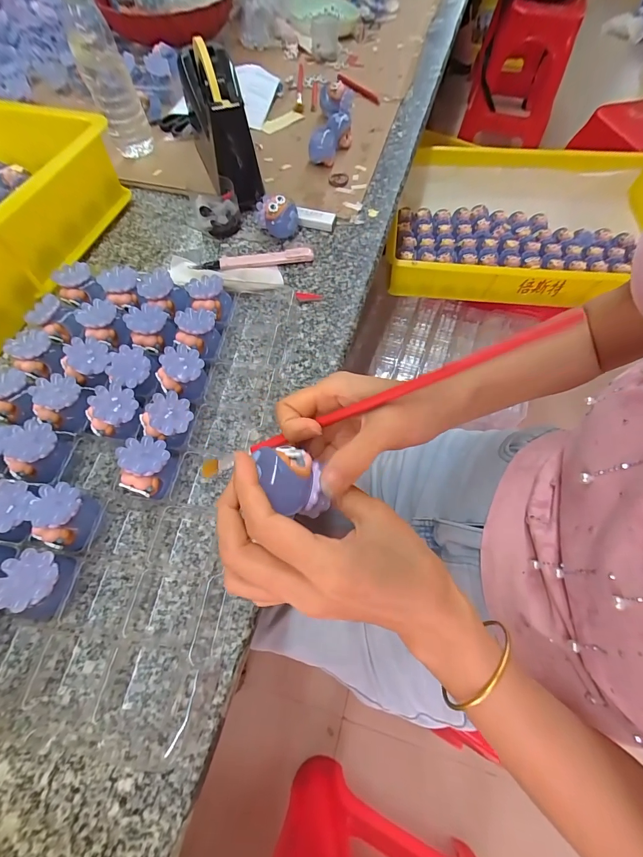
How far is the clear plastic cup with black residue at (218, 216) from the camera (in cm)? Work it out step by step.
Edges: (196, 216), (241, 216)
Physical span ≈ 5.9 cm
Span in the image = 241 − 196 = 45 px
Focal length ≈ 350 px
Depth = focal length × physical span / span in the image = 350 × 5.9 / 45 = 45.9 cm
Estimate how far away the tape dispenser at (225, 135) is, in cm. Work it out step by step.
Edges: (199, 36), (241, 211)
Physical span ≈ 24.4 cm
Span in the image = √((241 − 199)² + (211 − 36)²) = 180 px
Depth = focal length × physical span / span in the image = 350 × 24.4 / 180 = 47.4 cm
